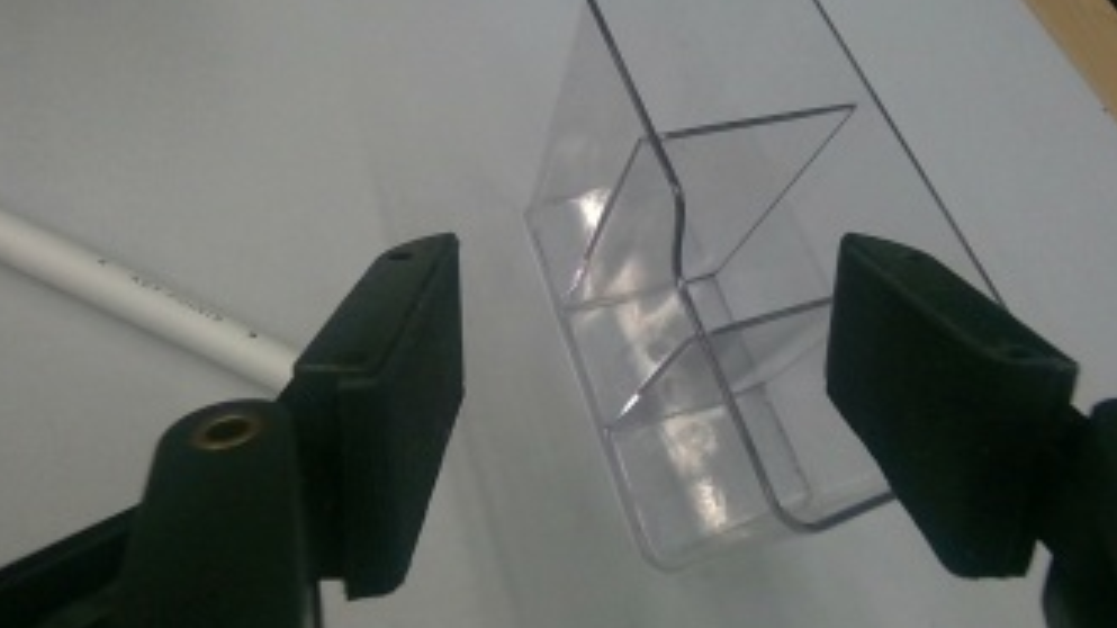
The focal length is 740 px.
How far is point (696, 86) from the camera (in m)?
0.211
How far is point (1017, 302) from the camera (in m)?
0.290
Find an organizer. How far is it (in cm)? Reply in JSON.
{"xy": [727, 150], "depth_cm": 19.6}
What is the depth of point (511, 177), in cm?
26.5
